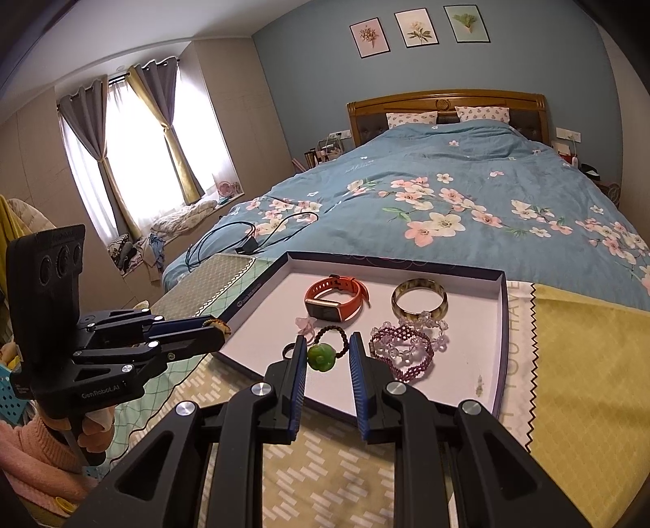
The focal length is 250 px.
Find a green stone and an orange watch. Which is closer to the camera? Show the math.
Green stone: pixel (321, 356), depth ~ 12.2 cm
Orange watch: pixel (328, 310), depth ~ 26.6 cm
Comparison: 12.2 < 26.6
Answer: green stone
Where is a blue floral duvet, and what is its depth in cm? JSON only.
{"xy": [479, 195], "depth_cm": 65.2}
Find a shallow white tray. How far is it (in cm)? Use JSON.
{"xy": [260, 318], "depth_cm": 31.7}
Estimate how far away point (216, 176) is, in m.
2.450
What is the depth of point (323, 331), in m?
0.268
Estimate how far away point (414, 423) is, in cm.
6.3
